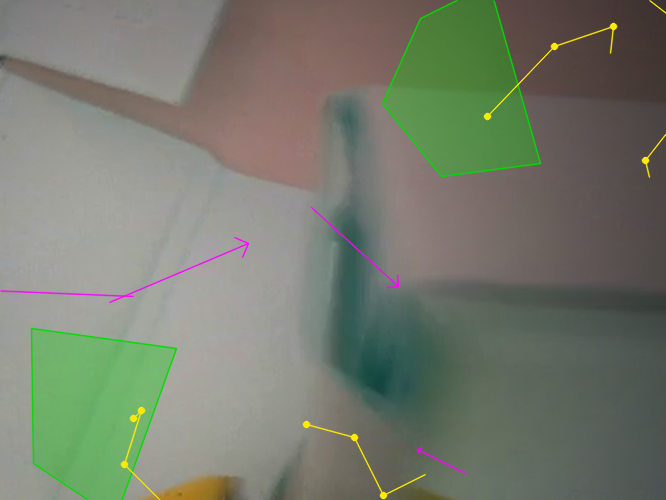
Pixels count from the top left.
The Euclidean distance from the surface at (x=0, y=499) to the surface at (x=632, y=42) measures 5.7 inches.
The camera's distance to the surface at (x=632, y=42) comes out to 5.4 inches.
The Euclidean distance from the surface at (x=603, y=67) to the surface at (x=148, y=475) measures 4.5 inches.
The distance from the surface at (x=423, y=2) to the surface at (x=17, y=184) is 3.3 inches.
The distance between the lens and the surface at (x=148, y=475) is 4.9 inches.
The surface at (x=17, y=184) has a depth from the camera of 4.9 inches.
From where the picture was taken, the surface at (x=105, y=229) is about 5.0 inches away.
